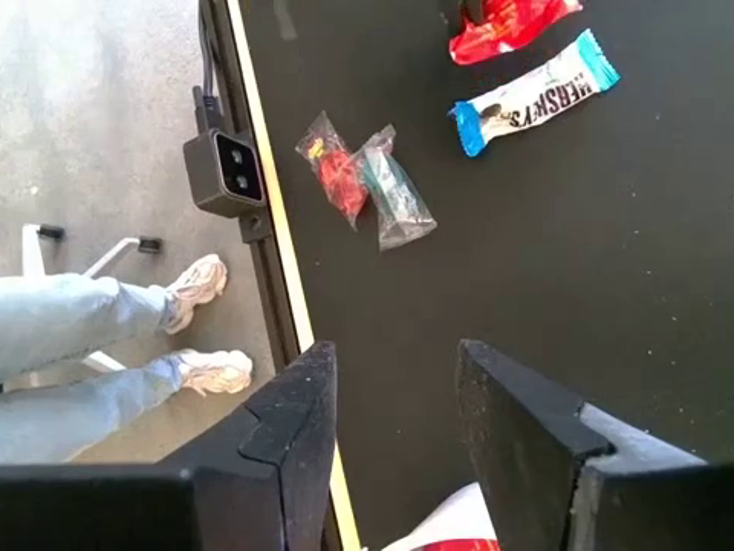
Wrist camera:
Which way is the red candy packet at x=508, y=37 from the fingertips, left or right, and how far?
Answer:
Right by 7.3 cm.
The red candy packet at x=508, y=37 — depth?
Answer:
Approximately 27.6 cm.
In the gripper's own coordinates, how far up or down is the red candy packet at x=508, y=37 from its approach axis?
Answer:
Up by 8.4 cm.
